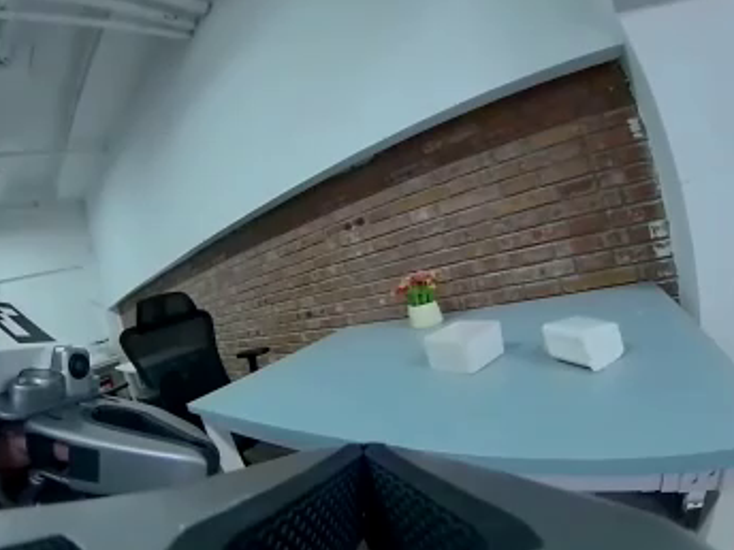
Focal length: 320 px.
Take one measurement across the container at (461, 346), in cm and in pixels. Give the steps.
Actual size ≈ 16.1 cm
Opposite edges: (423, 347), (502, 347)
Size in pixels = 502 − 423 = 79 px
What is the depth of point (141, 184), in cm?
229.0
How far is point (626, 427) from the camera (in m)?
0.296
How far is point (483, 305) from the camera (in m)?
1.105
